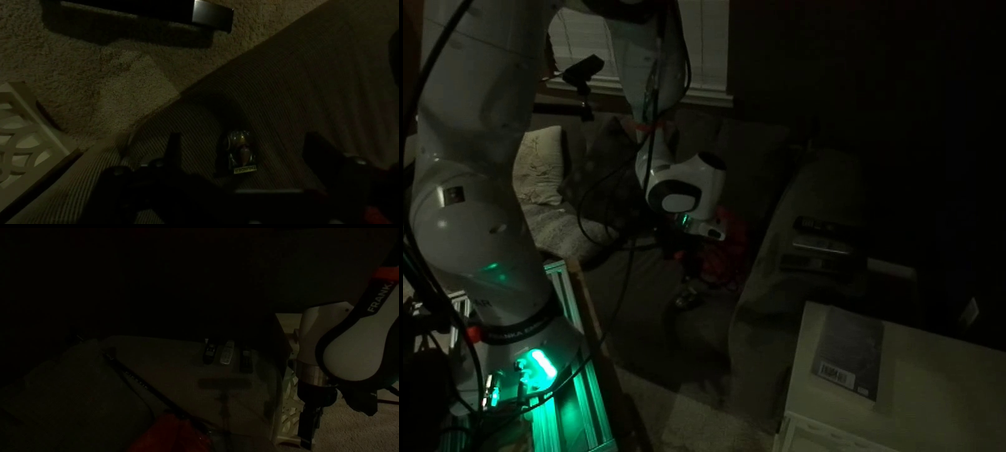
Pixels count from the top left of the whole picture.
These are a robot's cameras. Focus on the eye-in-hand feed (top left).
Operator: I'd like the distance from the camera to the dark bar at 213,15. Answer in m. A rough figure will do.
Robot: 0.71m
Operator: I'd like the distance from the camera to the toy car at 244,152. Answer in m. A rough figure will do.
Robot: 0.42m
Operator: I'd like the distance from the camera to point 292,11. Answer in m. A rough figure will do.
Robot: 0.90m
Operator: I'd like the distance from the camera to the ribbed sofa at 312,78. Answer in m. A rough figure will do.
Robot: 0.44m
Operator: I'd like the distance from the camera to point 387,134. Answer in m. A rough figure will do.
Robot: 0.50m
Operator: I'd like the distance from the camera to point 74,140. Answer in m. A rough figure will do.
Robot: 0.81m
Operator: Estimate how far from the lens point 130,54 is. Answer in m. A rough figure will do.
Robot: 0.81m
